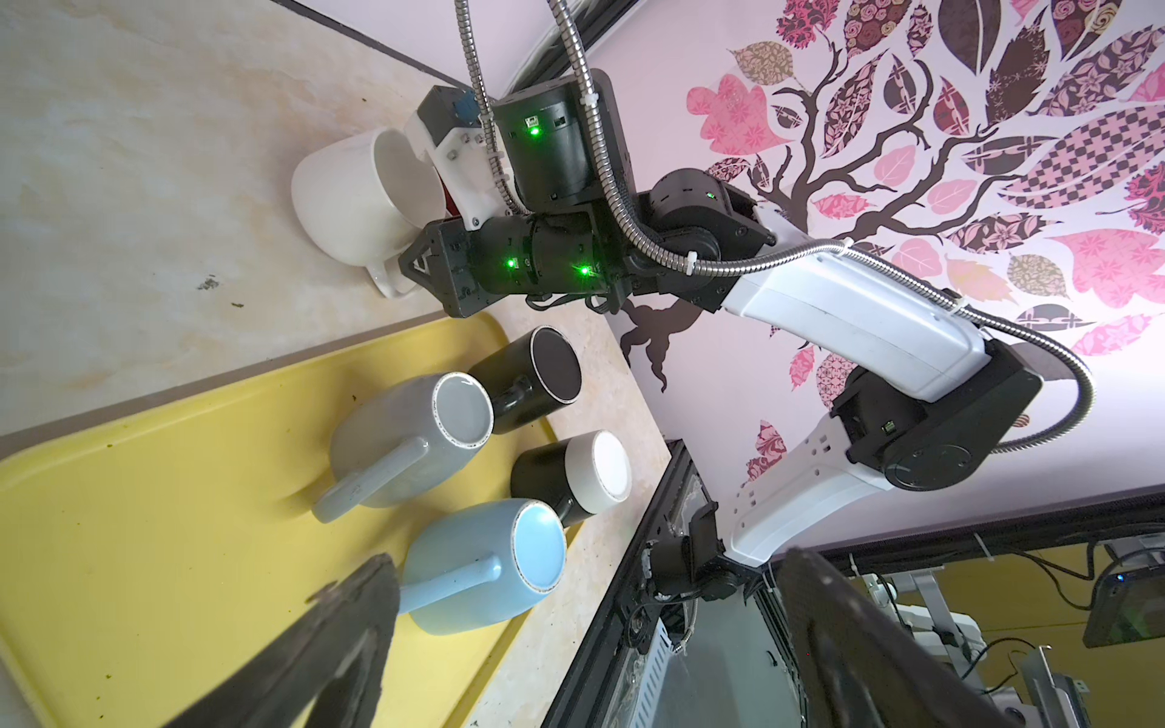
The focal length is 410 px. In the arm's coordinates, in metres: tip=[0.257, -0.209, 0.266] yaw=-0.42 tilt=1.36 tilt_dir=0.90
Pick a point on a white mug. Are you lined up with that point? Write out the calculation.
White mug: at (353, 201)
Spot straight below the gripper: (212, 685)
Error right in the picture ≈ -0.080 m, after correcting for the viewing angle (in raw pixels, the point is right of the landing spot)
Error up in the picture ≈ 0.268 m
Picture right, in the arm's axes = (cos(yaw), sin(yaw)) = (cos(-0.42), sin(-0.42)) = (0.913, -0.408)
Picture up, in the arm's axes = (-sin(yaw), cos(yaw)) = (0.408, 0.913)
Move = error right · picture right + error up · picture up = -0.080 · (0.913, -0.408) + 0.268 · (0.408, 0.913) = (0.036, 0.277) m
New position = tip + move = (0.257, -0.209) + (0.036, 0.277) = (0.293, 0.068) m
Distance to move = √(0.036² + 0.277²) = 0.279 m
Lined up (within 0.02 m)? 0.279 ≥ 0.02, so no
